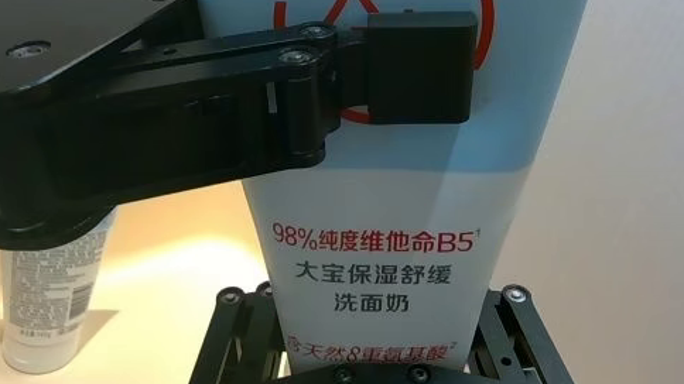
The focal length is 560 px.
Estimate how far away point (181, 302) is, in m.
0.468
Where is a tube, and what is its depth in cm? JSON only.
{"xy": [48, 283], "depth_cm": 34.1}
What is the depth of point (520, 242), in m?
0.388
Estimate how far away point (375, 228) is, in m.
0.117
